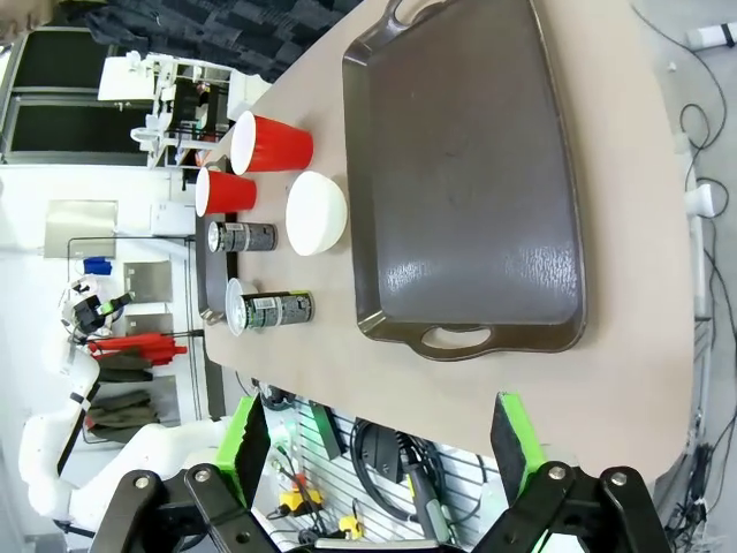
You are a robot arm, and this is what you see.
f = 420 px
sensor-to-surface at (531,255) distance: 0.34 m
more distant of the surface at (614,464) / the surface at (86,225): the surface at (86,225)
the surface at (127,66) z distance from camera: 2.19 m
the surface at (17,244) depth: 3.08 m
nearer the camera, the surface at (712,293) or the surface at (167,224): the surface at (712,293)
